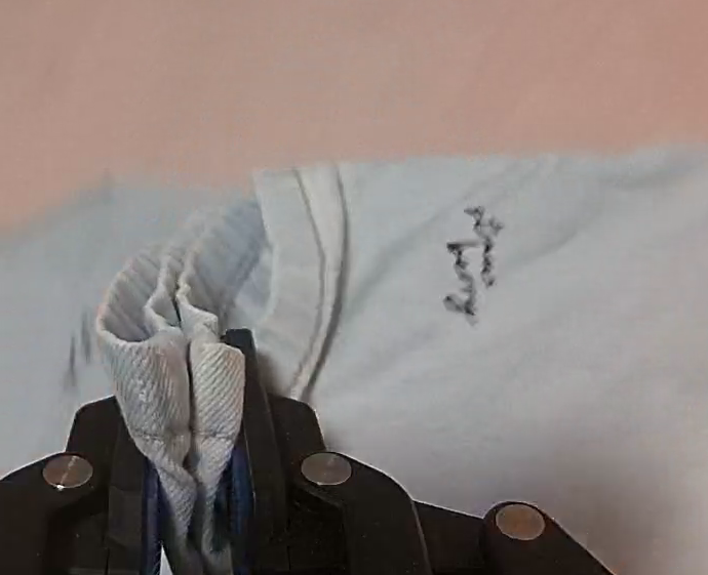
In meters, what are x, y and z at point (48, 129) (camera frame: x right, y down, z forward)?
(-0.166, -0.085, 0.308)

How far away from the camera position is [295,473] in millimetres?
83

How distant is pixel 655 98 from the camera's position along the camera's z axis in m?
0.244

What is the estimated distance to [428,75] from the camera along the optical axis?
0.908 ft

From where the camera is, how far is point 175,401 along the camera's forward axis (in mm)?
97

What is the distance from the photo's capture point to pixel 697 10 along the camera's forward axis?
26.7 centimetres

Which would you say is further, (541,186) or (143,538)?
(541,186)

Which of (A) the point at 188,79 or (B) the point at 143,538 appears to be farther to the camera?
(A) the point at 188,79

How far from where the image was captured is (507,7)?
0.292 meters

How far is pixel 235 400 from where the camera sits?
98 millimetres

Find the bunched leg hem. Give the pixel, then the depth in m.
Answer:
[182, 357], 0.102 m

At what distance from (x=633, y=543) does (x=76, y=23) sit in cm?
42.4

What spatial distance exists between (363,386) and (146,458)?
89 mm

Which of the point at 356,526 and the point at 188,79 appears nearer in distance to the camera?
the point at 356,526

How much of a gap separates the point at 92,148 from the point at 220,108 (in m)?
0.069

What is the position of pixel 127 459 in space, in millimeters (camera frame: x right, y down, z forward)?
(-30, 25, 83)

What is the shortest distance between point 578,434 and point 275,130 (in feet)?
0.608

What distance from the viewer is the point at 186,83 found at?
306 mm
